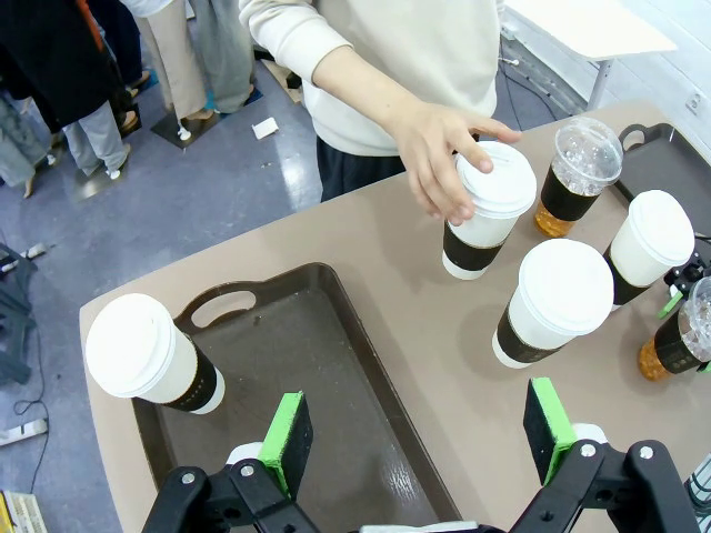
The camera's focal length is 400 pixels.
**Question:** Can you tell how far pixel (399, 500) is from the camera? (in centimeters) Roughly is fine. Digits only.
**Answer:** 38

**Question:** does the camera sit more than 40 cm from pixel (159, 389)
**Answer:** no

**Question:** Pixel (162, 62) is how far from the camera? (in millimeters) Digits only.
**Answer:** 1520

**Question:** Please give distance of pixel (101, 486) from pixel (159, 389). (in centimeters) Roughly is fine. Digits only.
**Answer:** 135

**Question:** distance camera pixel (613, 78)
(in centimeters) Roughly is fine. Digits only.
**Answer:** 162

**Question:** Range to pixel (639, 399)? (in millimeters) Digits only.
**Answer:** 402

